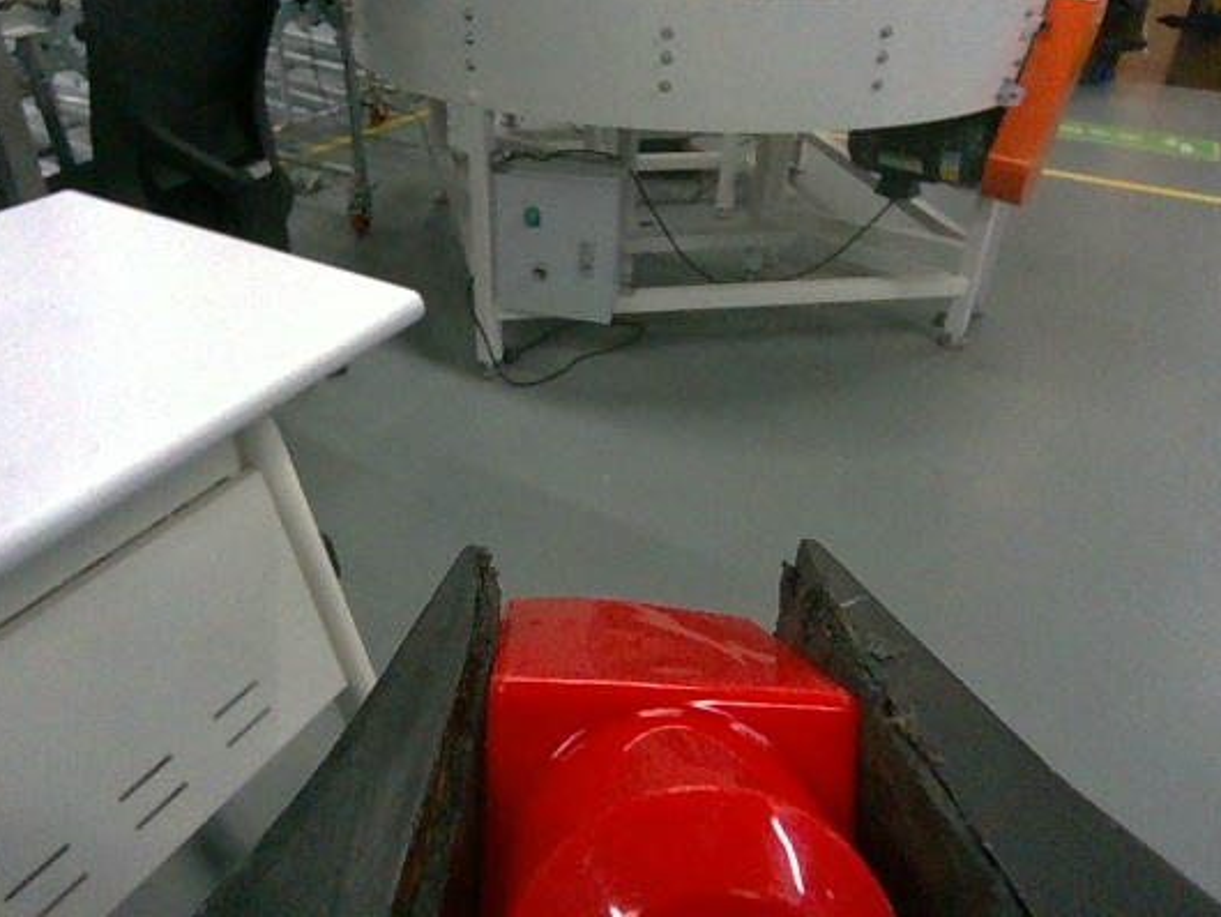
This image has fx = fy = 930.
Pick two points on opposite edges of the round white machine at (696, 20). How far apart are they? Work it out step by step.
True size: about 135.9 cm
Endpoints: (353, 8), (1032, 33)
Apparent size = sqrt((1032 - 353)^2 + (33 - 8)^2) = 679 px
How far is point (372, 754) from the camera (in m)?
0.069
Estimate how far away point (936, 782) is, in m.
0.066
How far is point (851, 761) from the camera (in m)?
0.072
